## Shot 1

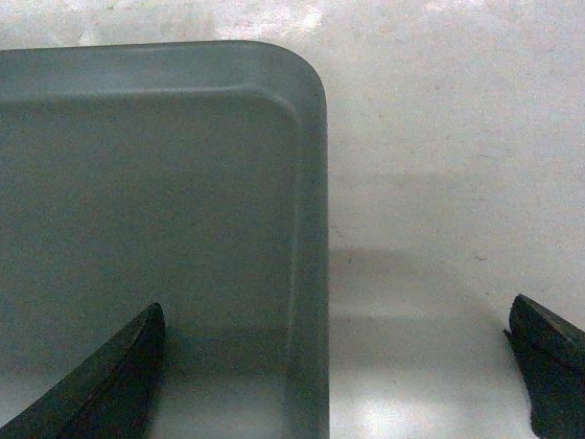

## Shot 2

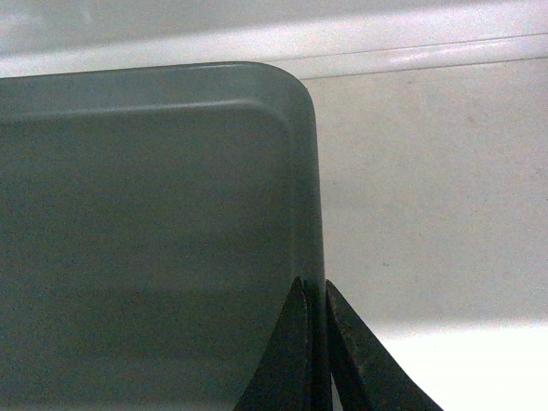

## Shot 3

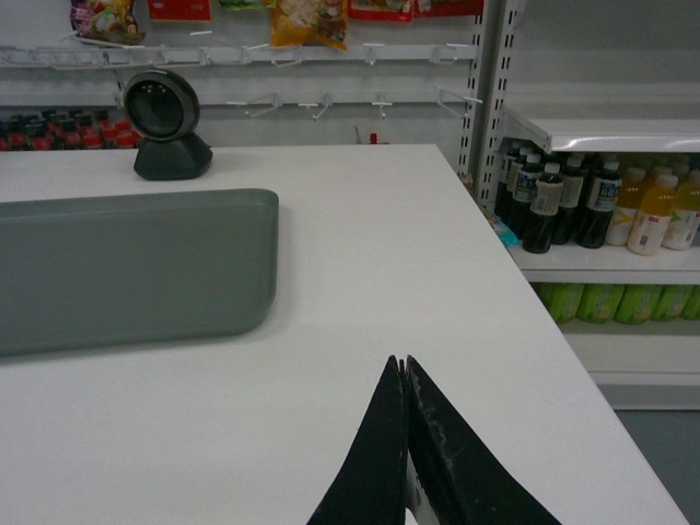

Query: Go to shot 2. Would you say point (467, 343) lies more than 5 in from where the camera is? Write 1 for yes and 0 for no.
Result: 1
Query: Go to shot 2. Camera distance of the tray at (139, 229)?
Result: It's about 5.0 in away.
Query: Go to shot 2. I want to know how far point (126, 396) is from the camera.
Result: 3.8 in from the camera.
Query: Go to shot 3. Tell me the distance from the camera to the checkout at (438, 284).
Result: I'd say 14.9 in.
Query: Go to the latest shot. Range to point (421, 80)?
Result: Estimated at 43.4 in.
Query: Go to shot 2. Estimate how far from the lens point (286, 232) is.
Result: About 4.7 in.
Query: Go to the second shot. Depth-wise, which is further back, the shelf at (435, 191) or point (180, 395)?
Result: The shelf at (435, 191) lies farther out.
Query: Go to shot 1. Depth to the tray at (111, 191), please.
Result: About 5.3 in from the camera.
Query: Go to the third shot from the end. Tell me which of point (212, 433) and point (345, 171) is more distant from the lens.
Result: That's point (345, 171).
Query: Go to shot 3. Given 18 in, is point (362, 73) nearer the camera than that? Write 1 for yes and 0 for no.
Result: 0
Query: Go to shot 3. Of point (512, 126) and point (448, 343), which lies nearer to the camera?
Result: The closer one is point (448, 343).
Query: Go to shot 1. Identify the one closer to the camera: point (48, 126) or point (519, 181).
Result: Pretty sure it's point (519, 181).
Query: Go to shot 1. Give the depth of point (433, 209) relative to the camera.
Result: Around 5.0 in.
